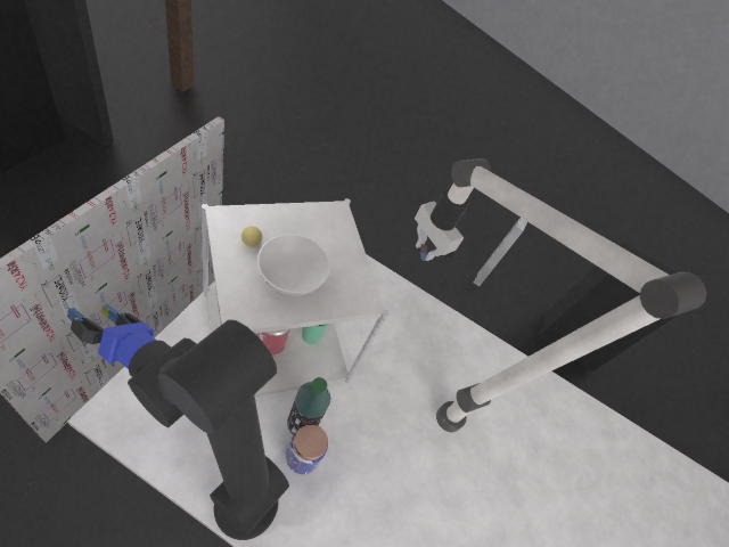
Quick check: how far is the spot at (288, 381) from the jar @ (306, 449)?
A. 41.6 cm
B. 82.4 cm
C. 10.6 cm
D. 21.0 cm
D
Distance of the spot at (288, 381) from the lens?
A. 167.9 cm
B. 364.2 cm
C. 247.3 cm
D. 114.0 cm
D
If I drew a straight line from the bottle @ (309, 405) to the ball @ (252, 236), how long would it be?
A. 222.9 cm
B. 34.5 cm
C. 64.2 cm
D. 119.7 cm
B
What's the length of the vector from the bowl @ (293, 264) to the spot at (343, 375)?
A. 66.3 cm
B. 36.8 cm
B
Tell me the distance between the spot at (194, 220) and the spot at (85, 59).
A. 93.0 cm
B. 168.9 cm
A
